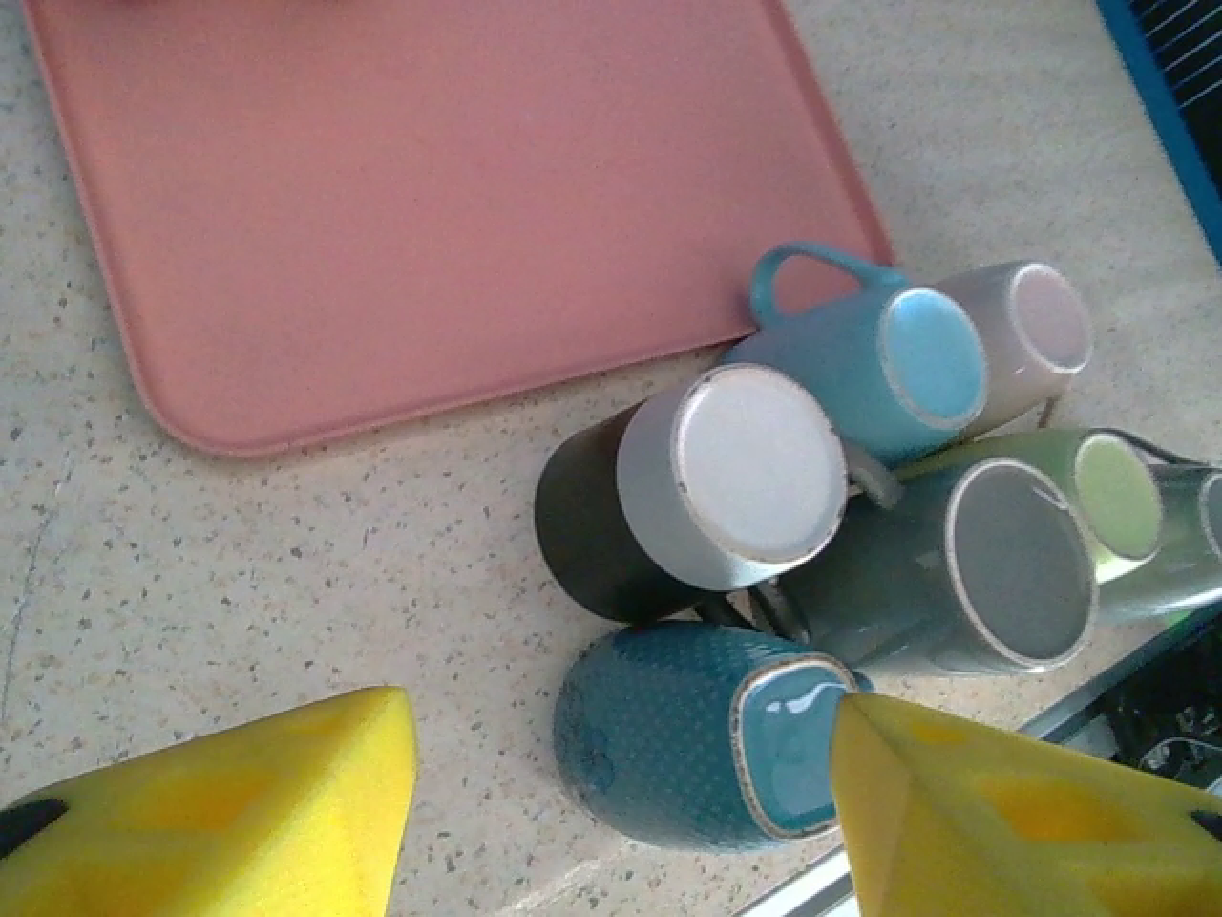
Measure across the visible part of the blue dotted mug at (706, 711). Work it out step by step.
Actual size: about 7.0 cm
Edge pixels: (677, 846), (724, 628)
Apparent size = sqrt((724 - 677)^2 + (846 - 628)^2) = 223 px
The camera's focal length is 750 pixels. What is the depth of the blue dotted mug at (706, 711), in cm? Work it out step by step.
Depth = focal length * actual size / apparent size = 750 * 7.0 / 223 = 23.5 cm
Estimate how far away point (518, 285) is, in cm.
33.1
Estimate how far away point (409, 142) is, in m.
0.327
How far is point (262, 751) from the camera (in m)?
0.072
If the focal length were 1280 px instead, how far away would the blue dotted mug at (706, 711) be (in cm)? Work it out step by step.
Depth = focal length * actual size / apparent size = 1280 * 7.0 / 223 = 40.2 cm
